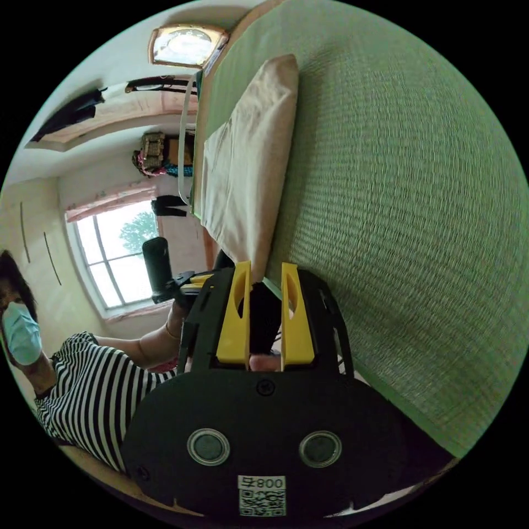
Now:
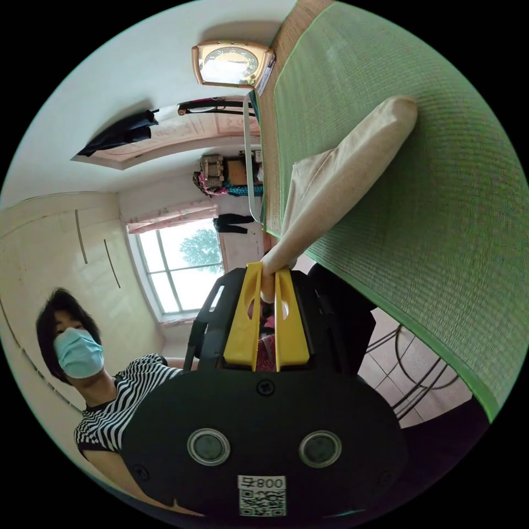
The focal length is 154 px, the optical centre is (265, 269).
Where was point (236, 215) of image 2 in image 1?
[174, 196]
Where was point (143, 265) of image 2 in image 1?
[82, 256]
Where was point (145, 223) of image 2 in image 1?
[82, 209]
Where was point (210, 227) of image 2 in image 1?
[150, 210]
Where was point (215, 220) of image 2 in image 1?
[153, 202]
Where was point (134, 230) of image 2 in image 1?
[72, 217]
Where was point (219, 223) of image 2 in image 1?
[157, 206]
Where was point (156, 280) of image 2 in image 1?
[95, 272]
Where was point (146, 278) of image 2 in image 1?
[85, 271]
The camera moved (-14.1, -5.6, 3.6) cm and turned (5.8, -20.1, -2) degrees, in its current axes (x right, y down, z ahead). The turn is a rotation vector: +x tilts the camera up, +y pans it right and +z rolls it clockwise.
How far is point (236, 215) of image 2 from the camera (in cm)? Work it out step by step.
Same point in image 1: (174, 196)
Lens distortion: too large to triangulate
Depth by eye ≈ 378.7 cm
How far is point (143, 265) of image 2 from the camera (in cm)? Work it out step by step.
Same point in image 1: (82, 256)
Lens distortion: too large to triangulate
Depth by eye ≈ 396.4 cm
